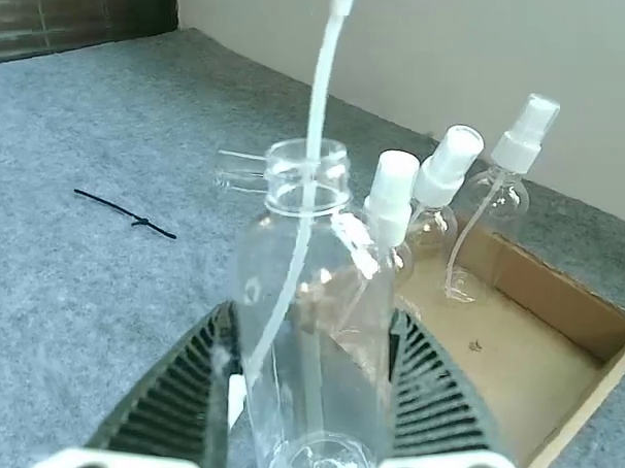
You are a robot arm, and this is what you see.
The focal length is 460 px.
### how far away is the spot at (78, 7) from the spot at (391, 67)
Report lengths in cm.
about 43.4 cm

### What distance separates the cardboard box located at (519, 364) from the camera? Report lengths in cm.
about 29.1 cm

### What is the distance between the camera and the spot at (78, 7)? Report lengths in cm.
about 63.1 cm

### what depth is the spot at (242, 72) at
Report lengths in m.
about 0.613 m

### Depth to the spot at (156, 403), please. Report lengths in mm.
about 88 mm

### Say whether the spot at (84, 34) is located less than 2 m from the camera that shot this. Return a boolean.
true

